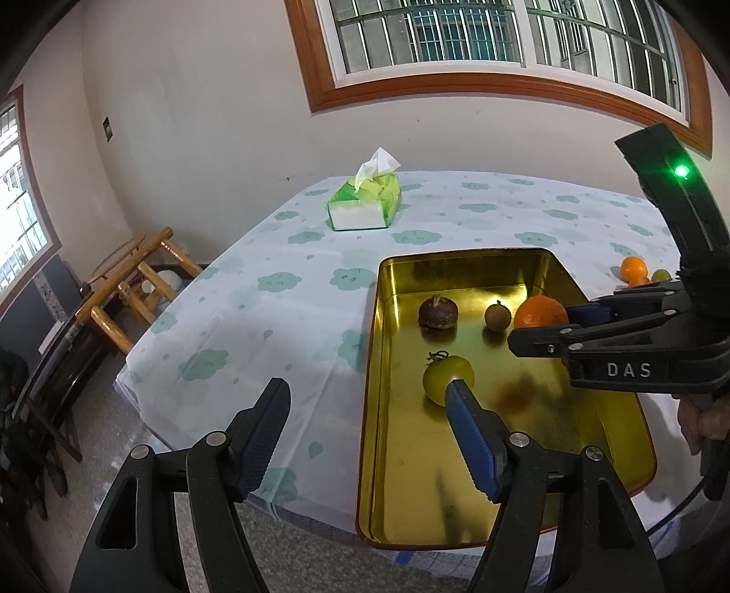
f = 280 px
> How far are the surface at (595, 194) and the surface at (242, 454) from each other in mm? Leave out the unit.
751
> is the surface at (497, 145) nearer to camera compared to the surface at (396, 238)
No.
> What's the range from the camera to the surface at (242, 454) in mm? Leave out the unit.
69
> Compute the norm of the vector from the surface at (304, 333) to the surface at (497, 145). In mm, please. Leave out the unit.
808
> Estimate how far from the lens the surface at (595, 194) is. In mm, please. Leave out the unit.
449
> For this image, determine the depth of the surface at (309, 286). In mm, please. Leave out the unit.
340
